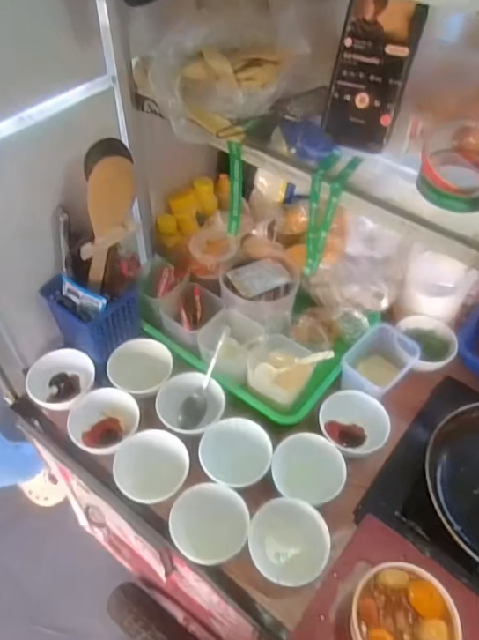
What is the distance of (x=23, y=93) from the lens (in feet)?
1.732

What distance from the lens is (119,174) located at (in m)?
0.582

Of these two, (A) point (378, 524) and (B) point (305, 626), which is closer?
(B) point (305, 626)

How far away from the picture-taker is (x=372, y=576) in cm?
55.3

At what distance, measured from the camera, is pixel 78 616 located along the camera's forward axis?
157.6 centimetres

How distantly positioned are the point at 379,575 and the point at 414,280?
0.444 meters

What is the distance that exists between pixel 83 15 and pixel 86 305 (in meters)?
0.335

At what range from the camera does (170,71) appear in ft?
1.852

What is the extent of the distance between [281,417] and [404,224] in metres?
0.327

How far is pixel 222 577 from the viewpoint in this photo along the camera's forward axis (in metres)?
0.591

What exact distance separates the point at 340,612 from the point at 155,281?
51.9 centimetres

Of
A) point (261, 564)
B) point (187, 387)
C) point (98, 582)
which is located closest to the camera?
point (261, 564)

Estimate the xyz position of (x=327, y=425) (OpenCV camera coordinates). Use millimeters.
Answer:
(125, 151, 722)

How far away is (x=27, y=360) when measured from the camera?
74.1cm

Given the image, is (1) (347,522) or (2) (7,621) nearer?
(1) (347,522)

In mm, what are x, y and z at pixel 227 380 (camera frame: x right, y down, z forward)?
(-17, 86, 718)

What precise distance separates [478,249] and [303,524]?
366 mm

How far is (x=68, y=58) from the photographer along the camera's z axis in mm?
552

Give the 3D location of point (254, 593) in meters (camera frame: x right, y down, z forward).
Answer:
(0.017, 0.320, 0.591)

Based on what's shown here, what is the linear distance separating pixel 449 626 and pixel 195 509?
11.69 inches

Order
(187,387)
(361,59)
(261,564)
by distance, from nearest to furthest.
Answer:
(361,59), (261,564), (187,387)

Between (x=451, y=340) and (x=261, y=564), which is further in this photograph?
(x=451, y=340)

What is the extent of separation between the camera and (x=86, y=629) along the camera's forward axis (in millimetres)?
1555
